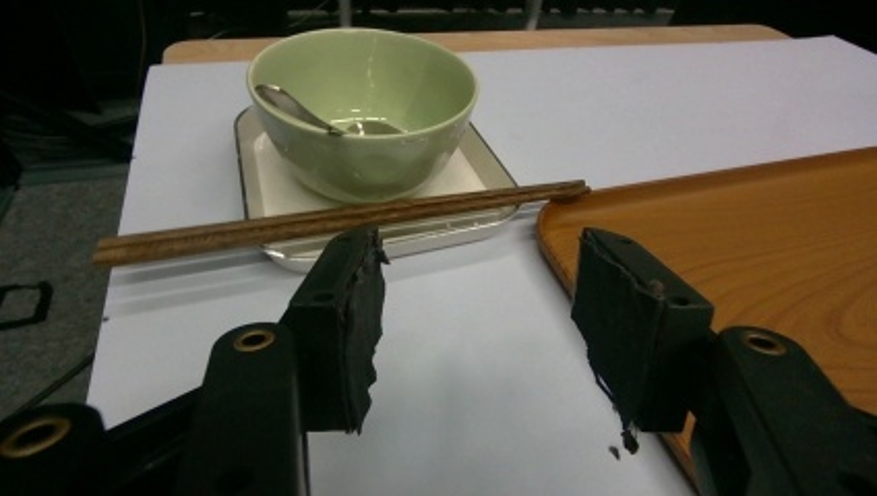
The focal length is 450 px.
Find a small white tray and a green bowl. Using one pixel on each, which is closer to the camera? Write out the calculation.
Small white tray: at (278, 195), depth: about 26.0 cm
Green bowl: at (363, 75), depth: about 28.7 cm
Depths: 26.0 < 28.7
Closer to the camera: small white tray
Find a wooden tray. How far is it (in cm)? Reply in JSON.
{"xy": [760, 230], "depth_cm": 28.0}
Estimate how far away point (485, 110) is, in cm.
35.4
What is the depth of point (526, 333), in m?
0.213
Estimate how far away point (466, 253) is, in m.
0.246
